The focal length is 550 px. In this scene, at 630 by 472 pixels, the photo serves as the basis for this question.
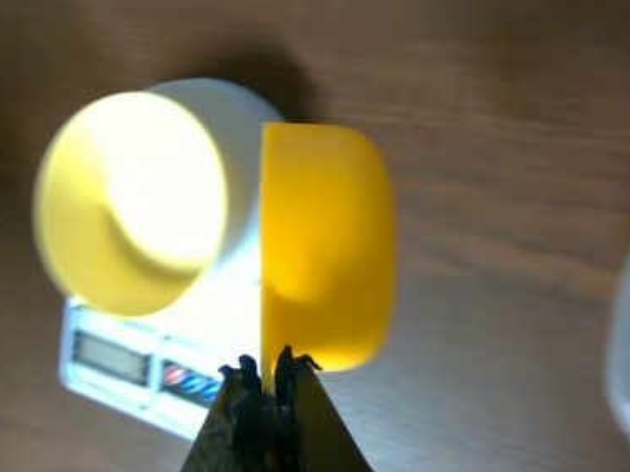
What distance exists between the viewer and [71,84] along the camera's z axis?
388mm

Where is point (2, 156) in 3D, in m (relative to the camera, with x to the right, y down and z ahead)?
(-0.251, -0.064, 0.408)

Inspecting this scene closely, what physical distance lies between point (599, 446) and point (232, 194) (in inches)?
8.76

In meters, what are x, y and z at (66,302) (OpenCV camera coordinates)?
(-0.185, 0.049, 0.388)

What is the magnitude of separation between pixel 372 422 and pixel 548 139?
0.18m

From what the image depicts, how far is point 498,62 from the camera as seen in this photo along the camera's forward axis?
0.30m

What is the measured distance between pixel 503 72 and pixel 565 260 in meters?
0.10

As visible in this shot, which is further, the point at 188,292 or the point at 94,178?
the point at 94,178

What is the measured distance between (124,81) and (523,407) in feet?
1.06

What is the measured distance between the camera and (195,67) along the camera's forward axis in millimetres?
357

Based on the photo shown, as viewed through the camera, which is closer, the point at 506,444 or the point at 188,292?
the point at 188,292

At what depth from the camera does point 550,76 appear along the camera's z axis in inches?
11.66

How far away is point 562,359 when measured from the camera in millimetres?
295

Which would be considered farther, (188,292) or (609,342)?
(609,342)

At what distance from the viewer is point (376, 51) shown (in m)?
0.32

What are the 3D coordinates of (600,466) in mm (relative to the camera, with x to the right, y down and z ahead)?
(140, 114, 290)

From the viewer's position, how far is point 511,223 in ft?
0.99

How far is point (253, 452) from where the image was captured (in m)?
0.07

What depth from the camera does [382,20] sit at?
1.055 ft

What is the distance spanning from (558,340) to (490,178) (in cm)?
9.0

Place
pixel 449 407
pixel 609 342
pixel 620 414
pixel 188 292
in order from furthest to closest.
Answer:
pixel 449 407, pixel 609 342, pixel 188 292, pixel 620 414

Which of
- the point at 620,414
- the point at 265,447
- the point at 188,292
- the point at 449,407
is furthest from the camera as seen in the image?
the point at 449,407

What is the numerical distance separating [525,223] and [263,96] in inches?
6.70
